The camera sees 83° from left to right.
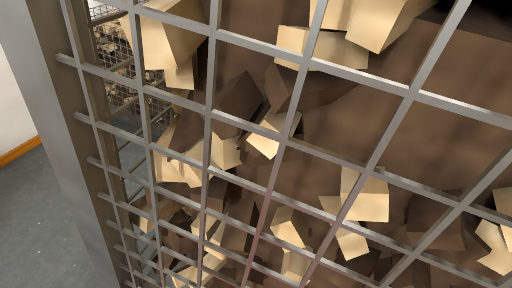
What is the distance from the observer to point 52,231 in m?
1.593

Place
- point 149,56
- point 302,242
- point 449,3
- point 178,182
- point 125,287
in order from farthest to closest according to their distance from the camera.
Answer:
point 125,287 > point 178,182 > point 302,242 > point 449,3 > point 149,56

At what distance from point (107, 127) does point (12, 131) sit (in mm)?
2165

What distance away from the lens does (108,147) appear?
0.952 feet

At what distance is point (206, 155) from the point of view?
204mm

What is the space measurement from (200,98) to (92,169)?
12.6 cm

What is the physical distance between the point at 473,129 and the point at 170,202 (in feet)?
1.183

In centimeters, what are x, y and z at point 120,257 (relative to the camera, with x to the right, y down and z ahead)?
(-18.2, 15.2, 39.2)

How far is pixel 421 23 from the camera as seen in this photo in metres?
0.201

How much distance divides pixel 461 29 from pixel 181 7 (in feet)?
0.649

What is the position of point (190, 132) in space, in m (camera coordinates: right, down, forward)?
(-0.068, -0.012, 0.305)

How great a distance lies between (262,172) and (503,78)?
0.228m

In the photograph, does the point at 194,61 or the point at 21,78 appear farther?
the point at 194,61

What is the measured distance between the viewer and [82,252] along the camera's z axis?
5.025ft

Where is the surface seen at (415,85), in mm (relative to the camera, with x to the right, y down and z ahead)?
(70, -26, 128)

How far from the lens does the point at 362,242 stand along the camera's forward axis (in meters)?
0.288

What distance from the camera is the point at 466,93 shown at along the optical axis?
0.215 meters

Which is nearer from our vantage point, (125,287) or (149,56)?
(149,56)

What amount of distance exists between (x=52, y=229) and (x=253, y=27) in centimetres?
184.3

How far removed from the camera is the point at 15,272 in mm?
1411

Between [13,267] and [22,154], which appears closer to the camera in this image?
[13,267]

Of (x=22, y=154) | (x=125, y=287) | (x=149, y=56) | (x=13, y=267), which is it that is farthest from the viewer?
(x=22, y=154)

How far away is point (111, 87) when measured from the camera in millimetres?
2163
